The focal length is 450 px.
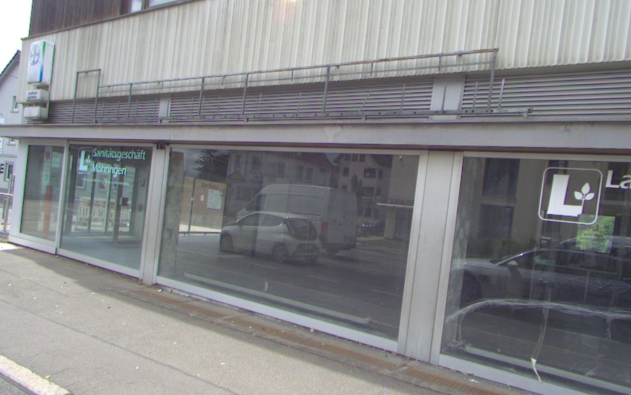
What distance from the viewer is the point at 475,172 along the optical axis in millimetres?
4877

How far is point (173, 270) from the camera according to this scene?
7.83m

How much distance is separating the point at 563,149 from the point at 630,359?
3394 mm

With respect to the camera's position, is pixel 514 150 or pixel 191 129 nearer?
pixel 514 150

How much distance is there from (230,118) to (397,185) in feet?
19.3

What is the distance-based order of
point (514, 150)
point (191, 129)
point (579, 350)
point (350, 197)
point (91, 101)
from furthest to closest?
point (350, 197), point (91, 101), point (191, 129), point (579, 350), point (514, 150)

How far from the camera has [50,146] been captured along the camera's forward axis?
9.94 meters

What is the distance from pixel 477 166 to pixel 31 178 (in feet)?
31.5

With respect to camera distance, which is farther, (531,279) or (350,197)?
(350,197)

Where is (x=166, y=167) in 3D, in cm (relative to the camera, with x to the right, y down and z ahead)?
(-246, -46, 762)

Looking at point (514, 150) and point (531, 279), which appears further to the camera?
point (531, 279)

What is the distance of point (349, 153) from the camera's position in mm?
5636

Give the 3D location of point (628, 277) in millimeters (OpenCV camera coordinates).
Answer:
(8945, 2204, 12413)

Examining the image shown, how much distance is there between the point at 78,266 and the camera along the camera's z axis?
8.66 meters

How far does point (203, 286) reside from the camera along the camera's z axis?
7.09m

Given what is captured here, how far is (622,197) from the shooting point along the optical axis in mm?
12820

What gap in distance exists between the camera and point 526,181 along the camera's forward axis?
30.3 ft

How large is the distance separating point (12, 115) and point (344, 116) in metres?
45.9

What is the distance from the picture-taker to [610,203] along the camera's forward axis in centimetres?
1292

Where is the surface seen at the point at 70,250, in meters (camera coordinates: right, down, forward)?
(-4.88, 1.04, 9.13)

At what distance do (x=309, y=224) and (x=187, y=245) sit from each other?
389 cm

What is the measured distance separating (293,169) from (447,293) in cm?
798

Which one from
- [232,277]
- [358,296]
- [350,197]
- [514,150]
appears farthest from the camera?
[350,197]
